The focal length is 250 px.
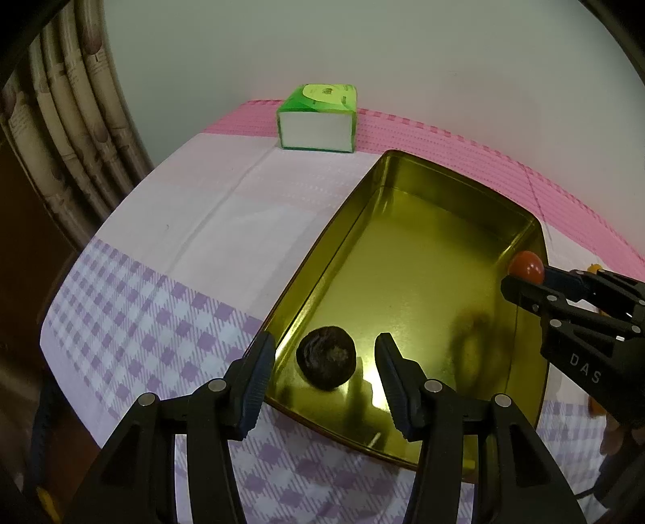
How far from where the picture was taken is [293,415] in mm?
102

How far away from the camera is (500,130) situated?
0.973ft

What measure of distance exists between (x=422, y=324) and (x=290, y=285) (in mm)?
105

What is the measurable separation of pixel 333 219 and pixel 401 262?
7.8 centimetres

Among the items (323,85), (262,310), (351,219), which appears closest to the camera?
(262,310)

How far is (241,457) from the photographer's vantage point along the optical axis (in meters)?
0.123

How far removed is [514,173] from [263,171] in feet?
1.300

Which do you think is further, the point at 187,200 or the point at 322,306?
the point at 187,200

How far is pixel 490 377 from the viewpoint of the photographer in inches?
5.78

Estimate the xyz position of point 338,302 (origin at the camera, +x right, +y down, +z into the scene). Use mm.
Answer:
(11, 22, 182)

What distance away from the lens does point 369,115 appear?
36.4 cm

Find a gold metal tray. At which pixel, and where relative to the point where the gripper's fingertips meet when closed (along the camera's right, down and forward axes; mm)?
[403,193], offset (86, -120, 117)

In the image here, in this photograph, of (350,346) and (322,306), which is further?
(322,306)

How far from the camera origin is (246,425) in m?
0.067

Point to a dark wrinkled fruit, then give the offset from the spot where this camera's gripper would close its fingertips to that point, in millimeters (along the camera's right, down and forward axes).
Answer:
[325, 358], offset (1, 14, 5)

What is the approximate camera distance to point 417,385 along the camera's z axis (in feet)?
0.247

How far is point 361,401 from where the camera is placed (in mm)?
145

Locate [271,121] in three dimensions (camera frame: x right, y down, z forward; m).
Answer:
(-0.089, -0.253, 0.354)

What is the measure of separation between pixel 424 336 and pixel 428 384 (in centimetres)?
10.2
